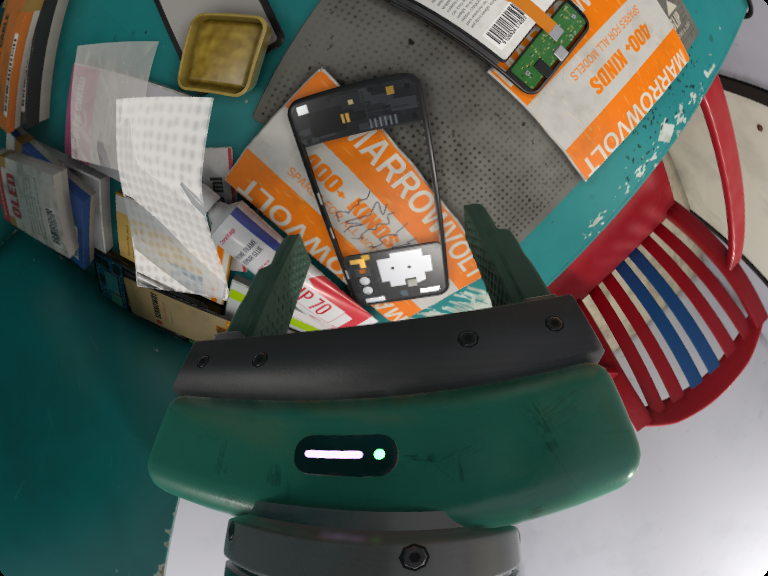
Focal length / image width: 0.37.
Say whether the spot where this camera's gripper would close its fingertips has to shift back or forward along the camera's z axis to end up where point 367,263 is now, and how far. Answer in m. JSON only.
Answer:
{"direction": "forward", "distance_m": 0.047}

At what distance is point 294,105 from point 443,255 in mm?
132

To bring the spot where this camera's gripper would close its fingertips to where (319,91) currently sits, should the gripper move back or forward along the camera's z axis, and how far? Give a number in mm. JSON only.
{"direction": "back", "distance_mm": 25}

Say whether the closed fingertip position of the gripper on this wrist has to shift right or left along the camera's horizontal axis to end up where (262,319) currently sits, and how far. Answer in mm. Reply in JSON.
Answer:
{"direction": "left", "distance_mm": 45}

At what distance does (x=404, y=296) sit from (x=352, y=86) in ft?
0.487

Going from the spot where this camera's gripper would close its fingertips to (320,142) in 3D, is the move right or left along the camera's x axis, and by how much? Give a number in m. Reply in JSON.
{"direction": "left", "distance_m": 0.034}

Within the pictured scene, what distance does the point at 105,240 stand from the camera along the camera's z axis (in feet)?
0.571

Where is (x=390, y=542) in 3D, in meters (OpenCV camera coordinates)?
(0.001, 0.033, 0.027)

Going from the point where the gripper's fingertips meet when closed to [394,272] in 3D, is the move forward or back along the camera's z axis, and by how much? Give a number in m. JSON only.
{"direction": "forward", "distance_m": 0.052}

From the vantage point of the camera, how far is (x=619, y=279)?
114.8 centimetres

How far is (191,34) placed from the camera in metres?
0.087

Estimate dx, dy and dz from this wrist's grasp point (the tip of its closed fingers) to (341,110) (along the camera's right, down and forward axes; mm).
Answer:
(-22, -65, -19)

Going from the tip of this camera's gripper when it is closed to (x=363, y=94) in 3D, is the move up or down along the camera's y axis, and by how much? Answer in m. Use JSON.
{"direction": "up", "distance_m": 0.071}

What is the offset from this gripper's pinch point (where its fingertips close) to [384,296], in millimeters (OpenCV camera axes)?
(1, 35, 67)

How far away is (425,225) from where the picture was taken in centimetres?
18.0

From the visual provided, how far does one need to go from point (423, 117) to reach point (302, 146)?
68mm

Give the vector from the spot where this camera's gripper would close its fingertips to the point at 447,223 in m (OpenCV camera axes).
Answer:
(0.042, -0.013, 0.028)

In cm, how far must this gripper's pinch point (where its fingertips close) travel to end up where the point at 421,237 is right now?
4.4

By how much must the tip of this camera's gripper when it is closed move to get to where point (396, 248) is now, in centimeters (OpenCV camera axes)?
(0.9, 0.3, 3.8)

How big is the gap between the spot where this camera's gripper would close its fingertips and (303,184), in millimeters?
60
